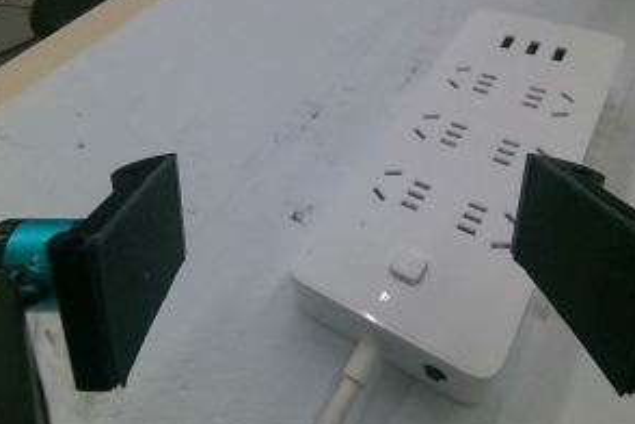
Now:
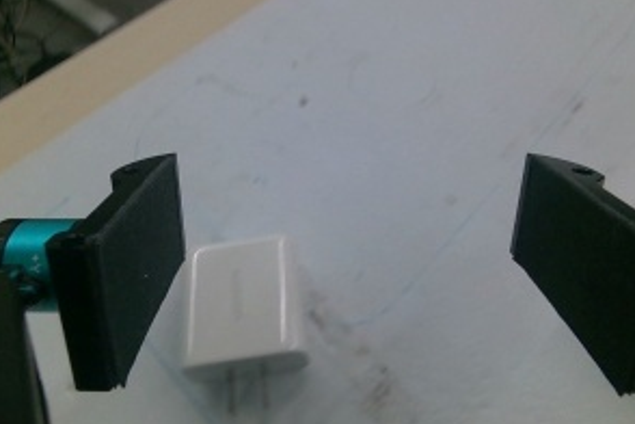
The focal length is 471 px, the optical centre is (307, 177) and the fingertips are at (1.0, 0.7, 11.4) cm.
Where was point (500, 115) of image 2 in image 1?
[247, 132]
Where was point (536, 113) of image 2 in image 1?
[277, 126]
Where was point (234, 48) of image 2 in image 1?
[30, 107]
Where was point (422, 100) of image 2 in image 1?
[183, 129]
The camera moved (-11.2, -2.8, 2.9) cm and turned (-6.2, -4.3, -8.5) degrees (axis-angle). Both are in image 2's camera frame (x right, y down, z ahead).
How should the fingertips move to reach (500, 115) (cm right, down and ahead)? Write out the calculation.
In image 1: (247, 132)
Lens distortion: small
With the camera's turn undone = (247, 132) rotated by (6.2, 4.3, 8.5) degrees = (293, 75)
Shift in x = 293 - 500 = -207 px
Pixels from centre = 293 - 307 = -14 px
Depth = (focal length * move right - pixels from centre * move ahead) / shift = (471 * (-11.2) - (-14) * 2.9) / (-207) = (-5275.2 - (-40.6)) / (-207) = -5234.6 / (-207) = 25.3 cm
Right of the camera = (x - centre x) * depth / focal length = (500 - 307) * 25.3 / 471 = 10.4 cm
Down from the camera = (y - centre y) * depth / focal length = (115 - 177) * 25.3 / 471 = -3.3 cm
Offset = (right, down, depth) - fingertips = (10.4, -3.3, 25.3) - (1.0, 0.7, 11.4) = (9.4, -4.0, 13.9) cm
If I closed now, would that point be between the fingertips? no
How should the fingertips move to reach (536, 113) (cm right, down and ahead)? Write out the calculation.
In image 1: (277, 126)
Lens distortion: small
With the camera's turn undone = (277, 126) rotated by (6.2, 4.3, 8.5) degrees = (324, 73)
Shift in x = 324 - 536 = -212 px
Pixels from centre = 324 - 307 = 17 px
Depth = (focal length * move right - pixels from centre * move ahead) / shift = (471 * (-11.2) - 17 * 2.9) / (-212) = (-5275.2 - 49.3) / (-212) = -5324.5 / (-212) = 25.1 cm
Right of the camera = (x - centre x) * depth / focal length = (536 - 307) * 25.1 / 471 = 12.2 cm
Down from the camera = (y - centre y) * depth / focal length = (113 - 177) * 25.1 / 471 = -3.4 cm
Offset = (right, down, depth) - fingertips = (12.2, -3.4, 25.1) - (1.0, 0.7, 11.4) = (11.2, -4.1, 13.7) cm
If I closed now, would that point be between the fingertips? no
